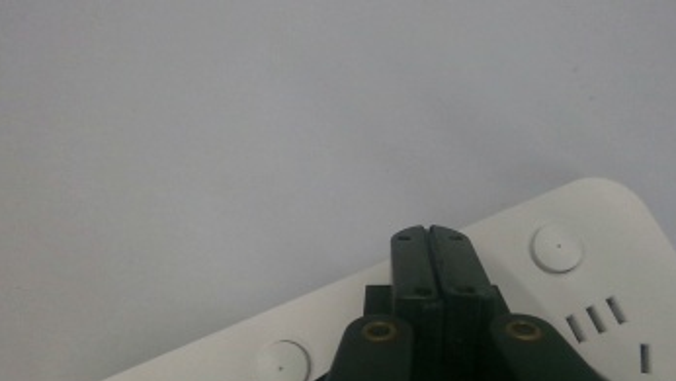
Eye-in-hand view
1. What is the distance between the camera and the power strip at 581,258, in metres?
From where the picture was taken, the power strip at 581,258 is about 0.120 metres away.
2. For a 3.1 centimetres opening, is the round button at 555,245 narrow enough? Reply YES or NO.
YES
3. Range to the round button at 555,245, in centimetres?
The camera is separated from the round button at 555,245 by 12.2 centimetres.
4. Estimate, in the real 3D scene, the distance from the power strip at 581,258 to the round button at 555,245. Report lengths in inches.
A straight line from the power strip at 581,258 to the round button at 555,245 would be 0.3 inches long.
